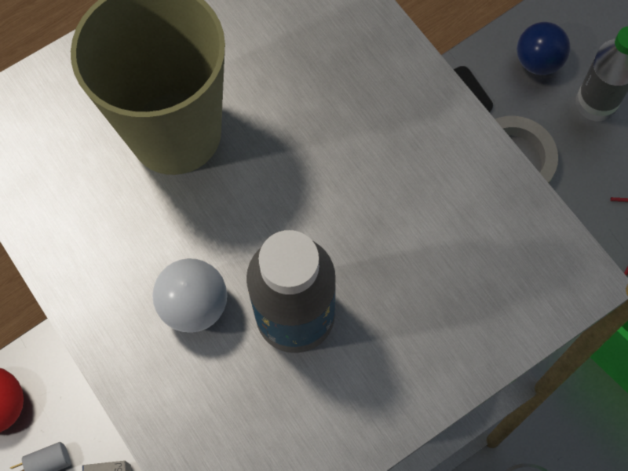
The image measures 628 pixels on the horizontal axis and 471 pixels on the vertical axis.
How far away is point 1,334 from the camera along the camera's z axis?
2084 millimetres

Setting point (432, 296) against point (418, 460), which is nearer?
point (432, 296)

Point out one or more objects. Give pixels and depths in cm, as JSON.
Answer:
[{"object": "ball", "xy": [543, 48], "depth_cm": 125.5}, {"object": "bottle", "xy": [292, 291], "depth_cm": 50.9}]

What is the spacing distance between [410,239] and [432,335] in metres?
0.061

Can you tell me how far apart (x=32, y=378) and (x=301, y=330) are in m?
0.720

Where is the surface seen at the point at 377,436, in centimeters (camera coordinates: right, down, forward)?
(3.6, 11.5, 57.7)

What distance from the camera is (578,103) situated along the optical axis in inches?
50.66

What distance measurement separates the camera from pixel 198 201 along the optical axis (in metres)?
0.629

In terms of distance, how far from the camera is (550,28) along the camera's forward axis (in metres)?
1.260

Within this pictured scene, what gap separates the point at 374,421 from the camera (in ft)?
1.903

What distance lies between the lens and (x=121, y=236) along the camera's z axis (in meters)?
0.622

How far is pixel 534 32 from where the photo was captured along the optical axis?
1263 millimetres

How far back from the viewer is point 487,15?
2330mm

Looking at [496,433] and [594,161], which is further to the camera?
[594,161]

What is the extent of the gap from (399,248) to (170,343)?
0.489 ft

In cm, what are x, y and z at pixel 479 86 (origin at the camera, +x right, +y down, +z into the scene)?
(21.2, -19.1, 129.8)

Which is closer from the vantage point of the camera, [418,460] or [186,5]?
[186,5]

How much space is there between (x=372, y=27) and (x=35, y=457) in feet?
2.245
